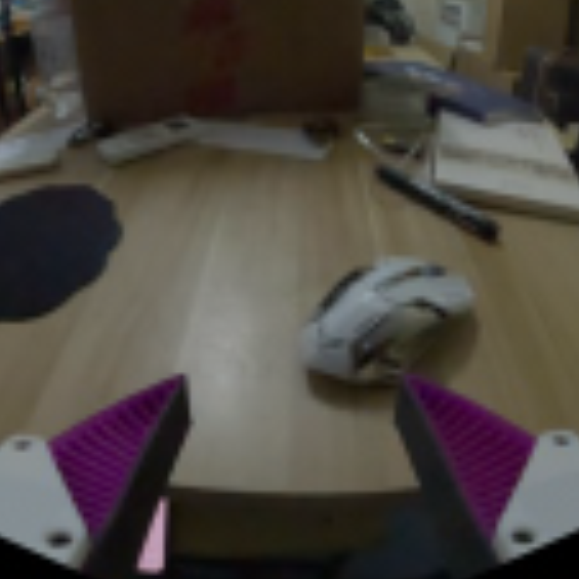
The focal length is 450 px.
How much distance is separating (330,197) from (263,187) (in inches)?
2.70

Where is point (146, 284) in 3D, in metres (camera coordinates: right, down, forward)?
(-0.108, -0.002, 0.329)

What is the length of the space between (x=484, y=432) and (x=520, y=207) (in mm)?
347

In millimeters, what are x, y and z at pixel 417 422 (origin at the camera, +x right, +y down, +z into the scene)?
(38, 41, 127)

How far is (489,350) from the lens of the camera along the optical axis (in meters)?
0.27

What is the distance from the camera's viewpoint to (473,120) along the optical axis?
53.7 centimetres

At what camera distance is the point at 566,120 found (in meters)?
1.48

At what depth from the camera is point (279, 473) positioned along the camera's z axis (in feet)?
0.70

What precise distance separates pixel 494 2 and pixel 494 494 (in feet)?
7.79

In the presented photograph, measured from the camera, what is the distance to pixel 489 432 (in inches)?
4.32

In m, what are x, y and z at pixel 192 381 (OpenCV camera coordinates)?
(-0.057, 0.056, 0.261)

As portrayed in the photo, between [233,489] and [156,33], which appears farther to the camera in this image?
[156,33]

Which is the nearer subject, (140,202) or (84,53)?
(140,202)

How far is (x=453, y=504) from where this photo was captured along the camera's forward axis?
0.297 ft

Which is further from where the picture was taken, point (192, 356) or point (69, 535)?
point (192, 356)

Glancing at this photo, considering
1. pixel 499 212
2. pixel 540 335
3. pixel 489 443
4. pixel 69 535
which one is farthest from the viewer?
pixel 499 212

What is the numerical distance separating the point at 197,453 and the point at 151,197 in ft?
0.94

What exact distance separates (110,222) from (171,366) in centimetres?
18.8

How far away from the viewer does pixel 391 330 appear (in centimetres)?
24.3

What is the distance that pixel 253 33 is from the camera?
524 mm

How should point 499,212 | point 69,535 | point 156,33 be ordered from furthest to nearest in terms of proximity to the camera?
1. point 156,33
2. point 499,212
3. point 69,535

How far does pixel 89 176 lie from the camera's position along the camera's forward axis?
1.545 feet

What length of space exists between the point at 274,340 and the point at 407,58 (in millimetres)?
862
